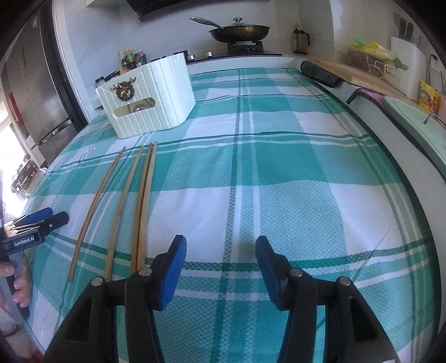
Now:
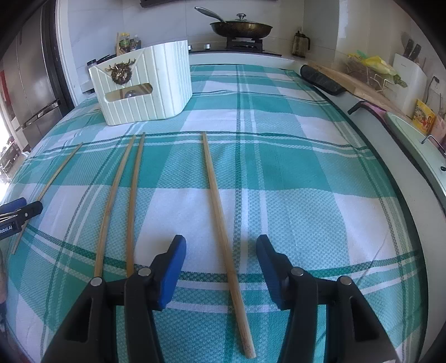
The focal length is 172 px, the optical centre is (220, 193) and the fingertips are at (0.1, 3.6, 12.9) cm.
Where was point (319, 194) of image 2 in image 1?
[313, 185]
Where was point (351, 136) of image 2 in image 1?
[352, 126]
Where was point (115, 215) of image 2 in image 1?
[125, 216]
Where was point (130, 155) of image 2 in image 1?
[139, 164]
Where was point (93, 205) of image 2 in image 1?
[107, 209]
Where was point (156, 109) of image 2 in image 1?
[161, 120]
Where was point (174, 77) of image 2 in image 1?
[174, 89]
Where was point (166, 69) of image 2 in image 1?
[165, 83]
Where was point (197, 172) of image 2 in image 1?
[197, 174]
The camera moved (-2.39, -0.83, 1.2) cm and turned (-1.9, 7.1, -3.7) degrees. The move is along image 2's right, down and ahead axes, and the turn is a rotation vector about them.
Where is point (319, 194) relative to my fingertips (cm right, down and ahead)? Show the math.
Same point in image 1: (313, 185)
Lens distortion: too large to triangulate
Depth by eye ≈ 14.8 cm
Right of the camera ≈ 9.7 cm
Down from the camera ≈ 0.1 cm
Offset = (right, down, depth) − fingertips = (9.7, 0.1, 14.8) − (0.1, 3.6, 12.9) = (9.6, -3.5, 1.9) cm
Would closing now pinch that exact spot? no
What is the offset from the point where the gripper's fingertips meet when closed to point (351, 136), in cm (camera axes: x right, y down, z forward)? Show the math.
Same point in image 1: (352, 126)
Lens distortion: noticeable, but triangulation still works here
With the camera's turn undone = (352, 126) rotated by (1.9, -7.1, 3.7) degrees = (326, 133)
Shift in x = 326 − 351 = -25 px
Pixels from centre = 326 − 220 = 106 px
Depth = (focal length × move right − pixels from centre × move ahead) ÷ shift = (172 × (-2.39) − 106 × 1.2) ÷ (-25) = (-411.08 − 127.2) ÷ (-25) = -538.28 ÷ (-25) = 21.5 cm
Right of the camera ≈ 22.3 cm
Down from the camera ≈ -9.6 cm
Offset = (right, down, depth) − fingertips = (22.3, -9.6, 21.5) − (0.1, 3.6, 12.9) = (22.2, -13.2, 8.6) cm
Would closing now pinch that exact spot? no
